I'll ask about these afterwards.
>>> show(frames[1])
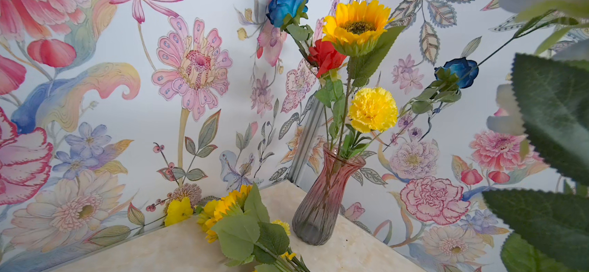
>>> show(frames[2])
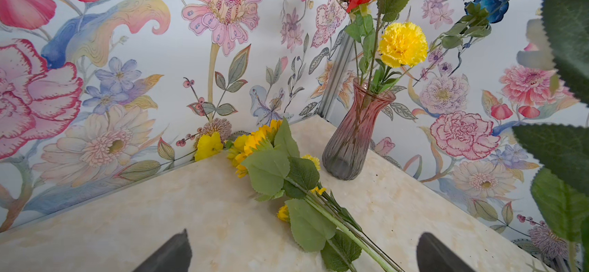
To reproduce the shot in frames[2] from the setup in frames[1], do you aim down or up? Down.
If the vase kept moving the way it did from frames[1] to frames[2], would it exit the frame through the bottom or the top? The top.
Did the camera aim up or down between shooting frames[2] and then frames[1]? Up.
